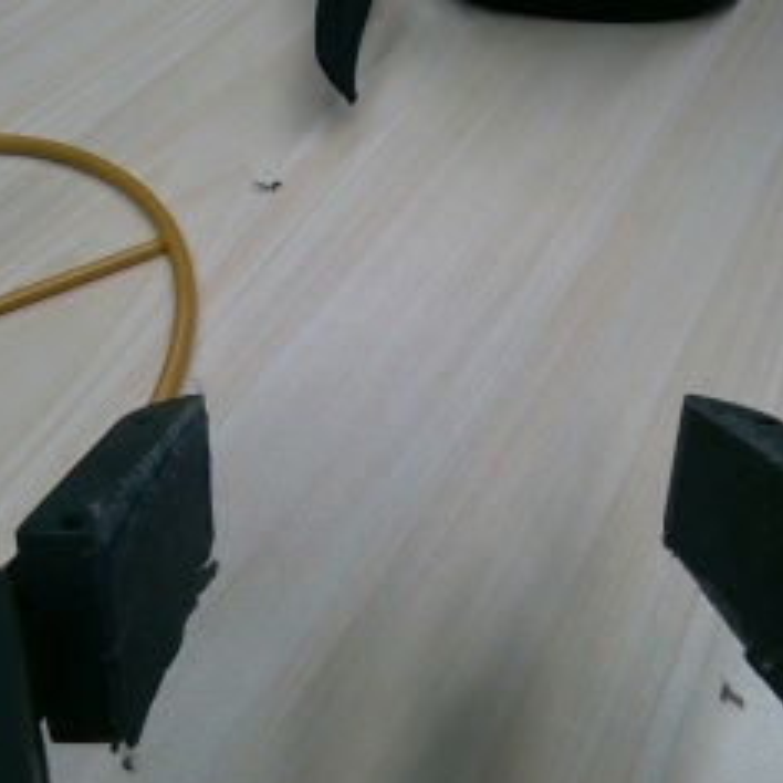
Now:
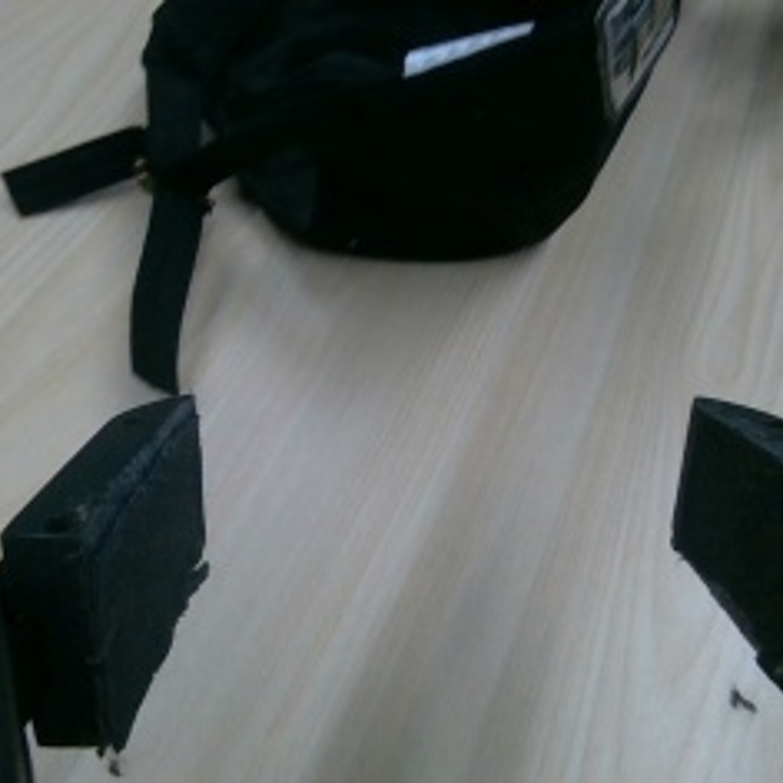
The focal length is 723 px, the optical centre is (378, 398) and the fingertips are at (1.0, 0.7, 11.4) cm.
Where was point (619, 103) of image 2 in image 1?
out of view
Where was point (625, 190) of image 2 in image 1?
out of view
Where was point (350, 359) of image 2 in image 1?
[501, 124]
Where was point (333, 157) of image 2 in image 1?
out of view
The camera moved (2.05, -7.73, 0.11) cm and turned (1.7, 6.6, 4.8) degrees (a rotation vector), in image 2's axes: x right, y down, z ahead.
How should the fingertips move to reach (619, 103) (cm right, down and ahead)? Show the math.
In image 1: out of view, so can't triangulate
Depth by eye ≈ 19.0 cm
Right of the camera = (x − centre x) × depth ÷ focal length = (619 − 378) × 19.0 ÷ 723 = 6.3 cm
Down from the camera = (y − centre y) × depth ÷ focal length = (103 − 398) × 19.0 ÷ 723 = -7.8 cm
From the fingertips = (right, down, depth) − fingertips = (6.3, -7.8, 19.0) − (1.0, 0.7, 11.4) = (5.3, -8.5, 7.6) cm
Between the fingers? no
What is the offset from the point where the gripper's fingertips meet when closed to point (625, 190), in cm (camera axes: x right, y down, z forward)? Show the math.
In image 1: out of view, so can't triangulate
Depth by eye ≈ 27.4 cm
Right of the camera = (x − centre x) × depth ÷ focal length = (625 − 378) × 27.4 ÷ 723 = 9.4 cm
Down from the camera = (y − centre y) × depth ÷ focal length = (190 − 398) × 27.4 ÷ 723 = -7.9 cm
From the fingertips = (right, down, depth) − fingertips = (9.4, -7.9, 27.4) − (1.0, 0.7, 11.4) = (8.4, -8.6, 16.0) cm
Between the fingers? no
